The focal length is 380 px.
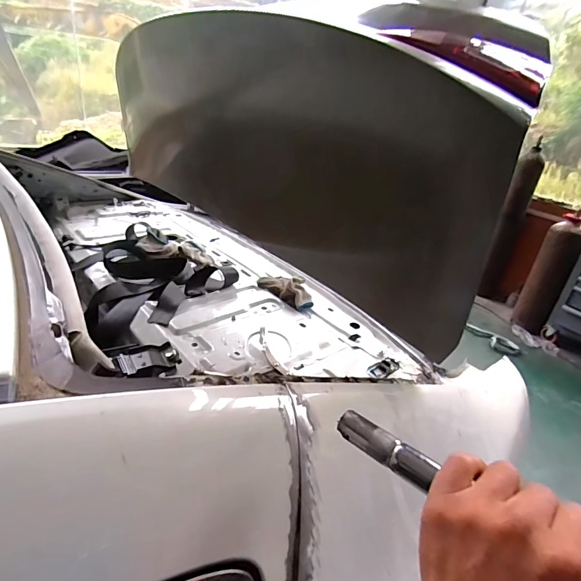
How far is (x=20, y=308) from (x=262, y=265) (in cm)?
72.9

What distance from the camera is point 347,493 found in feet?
1.275

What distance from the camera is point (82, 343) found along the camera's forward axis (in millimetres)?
314

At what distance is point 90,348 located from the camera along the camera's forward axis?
314 millimetres

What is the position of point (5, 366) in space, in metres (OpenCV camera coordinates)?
(-0.190, 0.051, 0.251)

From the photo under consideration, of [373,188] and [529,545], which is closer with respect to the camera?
[529,545]

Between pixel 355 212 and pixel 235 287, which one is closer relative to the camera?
pixel 355 212

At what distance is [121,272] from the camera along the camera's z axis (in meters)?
0.897

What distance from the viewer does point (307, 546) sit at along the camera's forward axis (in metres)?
0.335

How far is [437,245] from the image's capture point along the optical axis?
532mm

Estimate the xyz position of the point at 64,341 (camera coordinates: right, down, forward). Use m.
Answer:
(-0.184, 0.041, 0.307)

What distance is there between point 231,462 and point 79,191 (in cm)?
124.9

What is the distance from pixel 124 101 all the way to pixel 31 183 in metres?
0.423

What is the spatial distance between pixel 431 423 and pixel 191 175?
82.8 cm

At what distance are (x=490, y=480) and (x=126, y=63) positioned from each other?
1506mm

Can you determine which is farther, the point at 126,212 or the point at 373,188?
the point at 126,212

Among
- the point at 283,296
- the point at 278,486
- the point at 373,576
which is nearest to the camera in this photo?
the point at 278,486

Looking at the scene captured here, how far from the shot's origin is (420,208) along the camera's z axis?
534 millimetres

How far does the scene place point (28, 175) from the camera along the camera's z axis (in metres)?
1.139

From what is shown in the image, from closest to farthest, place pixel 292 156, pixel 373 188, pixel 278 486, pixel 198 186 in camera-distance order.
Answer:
pixel 278 486 → pixel 373 188 → pixel 198 186 → pixel 292 156

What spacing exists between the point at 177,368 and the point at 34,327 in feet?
1.161

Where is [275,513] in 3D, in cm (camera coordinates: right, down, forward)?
(-1.3, 19.1, 32.2)

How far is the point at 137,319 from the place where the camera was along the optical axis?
752mm
